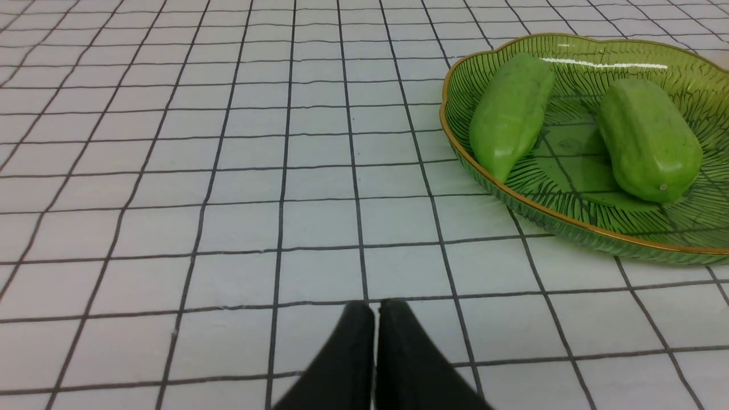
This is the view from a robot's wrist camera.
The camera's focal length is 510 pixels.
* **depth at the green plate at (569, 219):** 0.27 m
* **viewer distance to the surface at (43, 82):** 0.43 m
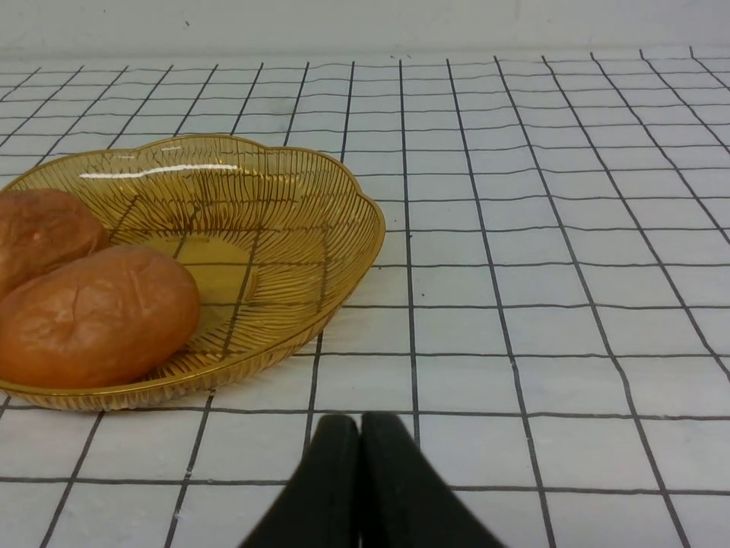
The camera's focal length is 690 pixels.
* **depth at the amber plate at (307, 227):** 0.43 m
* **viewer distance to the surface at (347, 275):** 0.36 m
